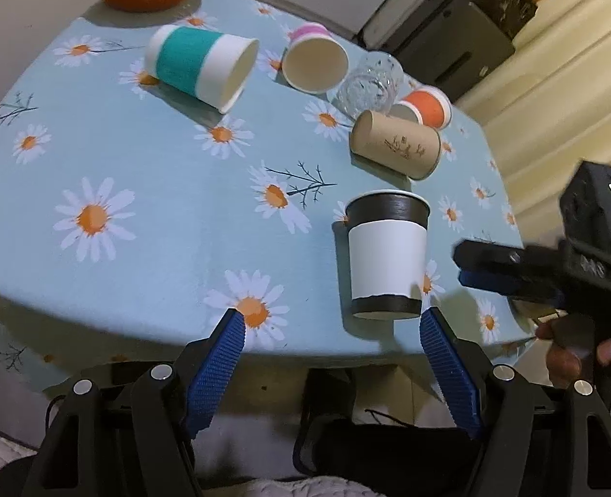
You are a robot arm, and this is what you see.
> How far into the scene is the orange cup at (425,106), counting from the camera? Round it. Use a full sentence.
The distance between the lens and the orange cup at (425,106) is 0.34 m.
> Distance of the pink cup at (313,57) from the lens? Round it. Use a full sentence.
From where the picture was taken, the pink cup at (313,57) is about 0.28 m away.
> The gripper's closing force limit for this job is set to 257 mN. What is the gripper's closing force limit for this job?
The closing force limit is 257 mN.
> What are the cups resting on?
They are on a table covered with a light blue cloth printed with white daisies.
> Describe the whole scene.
Several cups are on a covered table, with one standing upright near the front edge and others lying on their sides farther back. Two gripper fingers with blue ridged pads reach in from the bottom of the view. A dark mechanical device and part of a hand are at the right, and pale curtains hang behind the table.
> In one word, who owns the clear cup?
Unknown
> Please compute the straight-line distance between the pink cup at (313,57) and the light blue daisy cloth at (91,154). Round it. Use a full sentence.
A string stretched from the pink cup at (313,57) to the light blue daisy cloth at (91,154) would measure 0.25 m.
